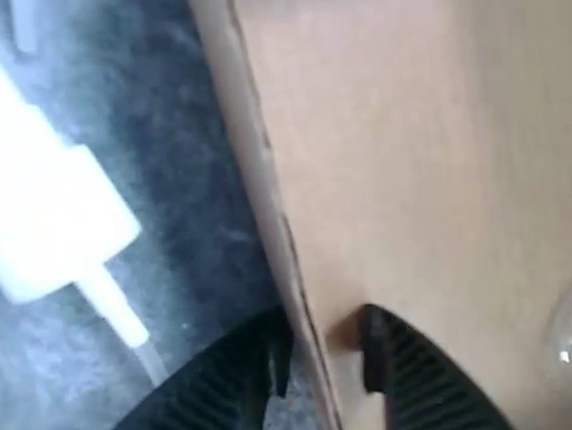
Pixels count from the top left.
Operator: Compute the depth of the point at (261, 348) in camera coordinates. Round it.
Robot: About 4 in from the camera.
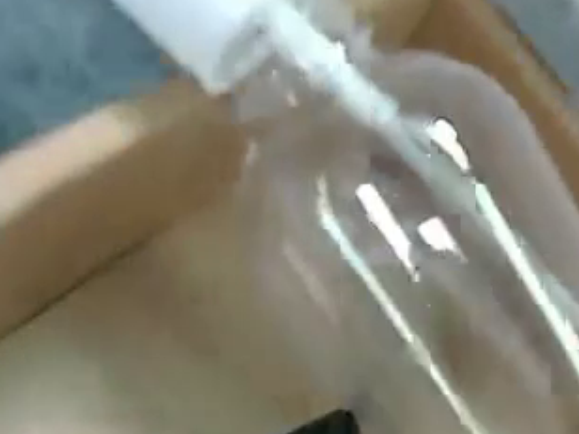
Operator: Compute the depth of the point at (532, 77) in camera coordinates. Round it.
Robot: About 6 in from the camera.
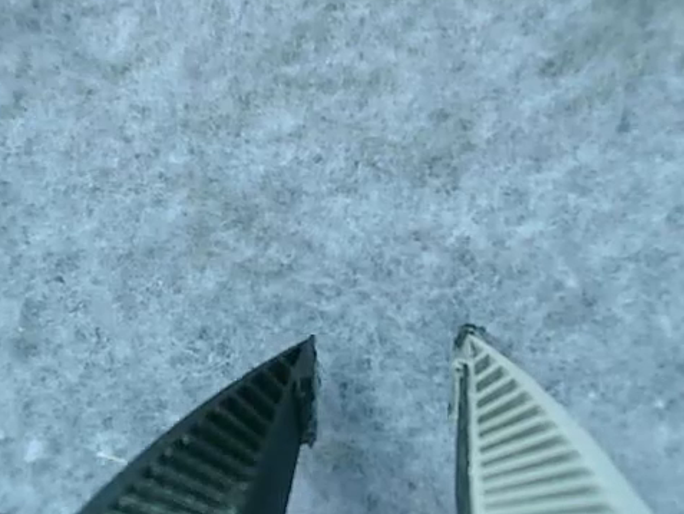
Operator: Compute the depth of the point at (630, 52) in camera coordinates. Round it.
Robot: About 5 in from the camera.
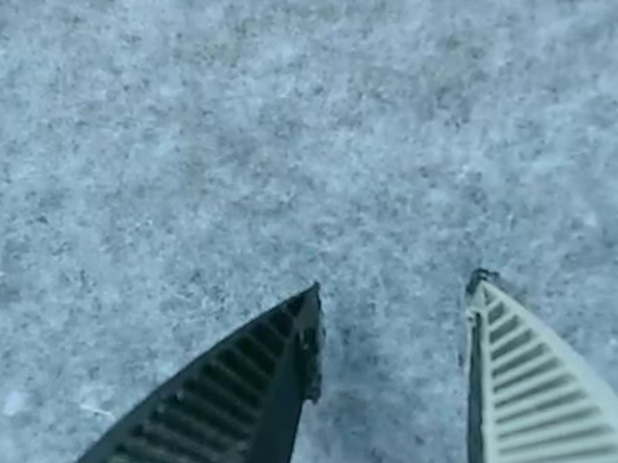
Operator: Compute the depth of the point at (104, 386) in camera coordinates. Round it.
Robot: About 6 in from the camera.
